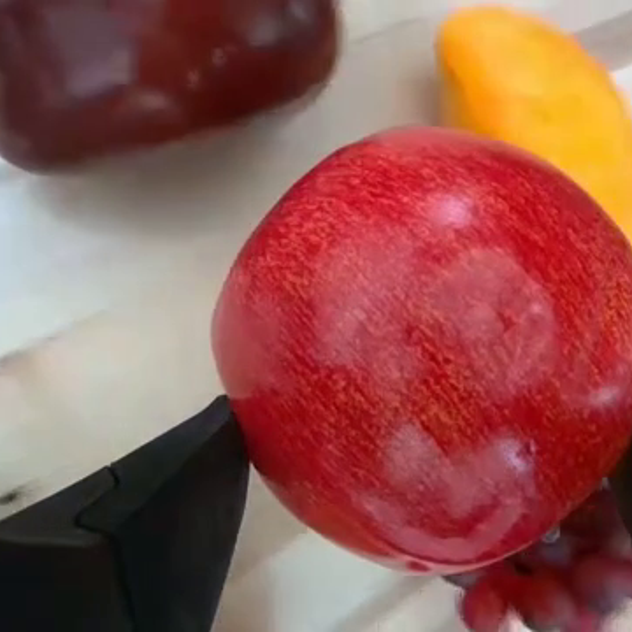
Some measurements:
Input: After turning the image 90 degrees counterclockwise, is the orange fruit at pixel (555,107) above or below the red apple?
Output: above
Input: If the maroon pepper at pixel (127,65) is tapped gently on its left side as the camera sees it, so it shifts a bit, are the red apple and the maroon pepper at pixel (127,65) further apart or closer together afterwards?
Output: closer together
Input: To set a sponge in the opposite half of the image from the orange fruit at pixel (555,107), should the robot put it in the left or right half?
Output: left
Input: Assuming they are the same real size, which would fill less of this camera's frame, the red apple or the orange fruit at pixel (555,107)?
Output: the orange fruit
Input: Printing this photo line by line beginning at the top, would the red apple start printing earlier than the orange fruit at pixel (555,107)?
Output: no
